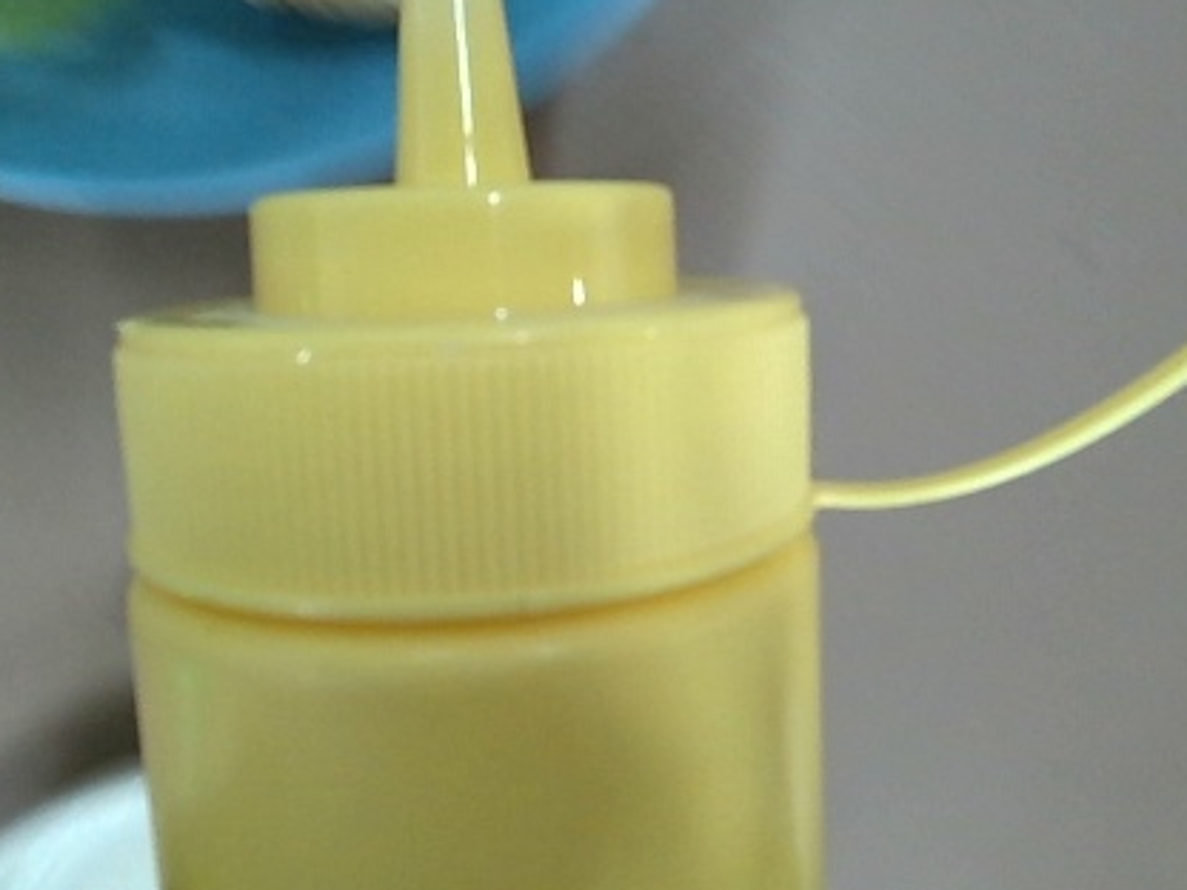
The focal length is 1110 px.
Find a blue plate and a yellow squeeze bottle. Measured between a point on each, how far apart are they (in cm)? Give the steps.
Blue plate: pixel (198, 101), depth ≈ 17.8 cm
Yellow squeeze bottle: pixel (472, 486), depth ≈ 7.3 cm
Offset across the image ≈ 8.2 cm
Depth offset = 17.8 - 7.3 = 10.5 cm
Distance = √(offset across the image² + depth offset²) = √(8.2² + 10.5²) = 13.3 cm
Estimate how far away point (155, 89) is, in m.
0.18
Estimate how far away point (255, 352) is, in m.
0.07
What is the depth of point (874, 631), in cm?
27.7
